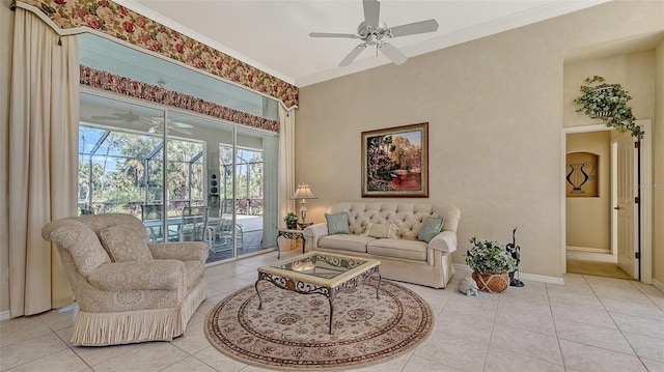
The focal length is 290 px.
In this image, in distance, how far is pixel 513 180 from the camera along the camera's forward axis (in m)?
3.83

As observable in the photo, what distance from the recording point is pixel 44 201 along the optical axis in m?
2.81

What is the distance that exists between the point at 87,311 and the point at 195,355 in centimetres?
93

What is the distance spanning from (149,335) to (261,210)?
333cm

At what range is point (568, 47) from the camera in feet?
11.5

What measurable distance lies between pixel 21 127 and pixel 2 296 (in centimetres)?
158

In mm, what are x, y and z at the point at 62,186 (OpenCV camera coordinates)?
(-2766, 0, 2941)

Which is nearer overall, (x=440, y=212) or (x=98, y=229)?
(x=98, y=229)

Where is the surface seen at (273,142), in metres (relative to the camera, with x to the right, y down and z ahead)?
(-1.17, -0.87, 5.74)

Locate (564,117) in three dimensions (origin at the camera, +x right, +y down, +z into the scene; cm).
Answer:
(325, -95, 399)

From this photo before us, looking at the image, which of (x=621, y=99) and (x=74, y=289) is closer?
(x=74, y=289)

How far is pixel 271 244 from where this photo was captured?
18.7ft

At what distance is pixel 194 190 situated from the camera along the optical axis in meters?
4.38

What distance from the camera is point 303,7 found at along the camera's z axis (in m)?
3.50

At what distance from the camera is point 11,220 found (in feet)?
8.72

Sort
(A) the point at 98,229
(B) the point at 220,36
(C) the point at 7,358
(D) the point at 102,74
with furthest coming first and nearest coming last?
1. (B) the point at 220,36
2. (D) the point at 102,74
3. (A) the point at 98,229
4. (C) the point at 7,358

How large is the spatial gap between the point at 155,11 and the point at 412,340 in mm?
4683

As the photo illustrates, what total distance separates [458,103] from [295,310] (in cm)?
359

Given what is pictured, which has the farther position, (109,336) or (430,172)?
(430,172)

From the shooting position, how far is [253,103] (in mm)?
5297

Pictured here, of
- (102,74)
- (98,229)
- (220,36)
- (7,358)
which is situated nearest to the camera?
(7,358)

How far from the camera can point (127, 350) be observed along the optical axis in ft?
6.97

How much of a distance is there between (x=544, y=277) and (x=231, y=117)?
5111 mm
